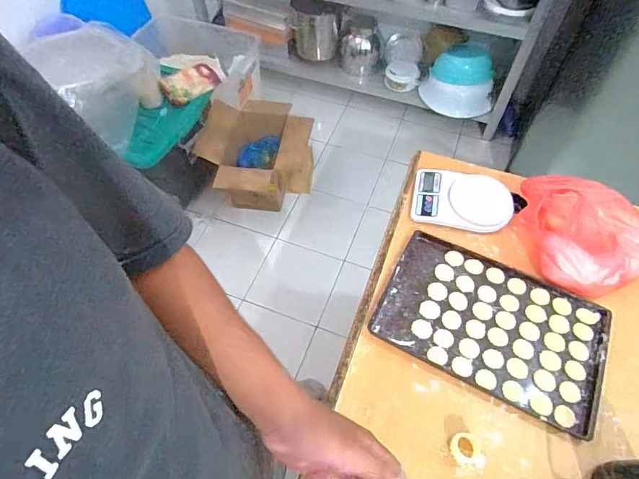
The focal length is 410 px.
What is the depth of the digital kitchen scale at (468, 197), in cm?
86.1
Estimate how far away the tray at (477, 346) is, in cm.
73.1
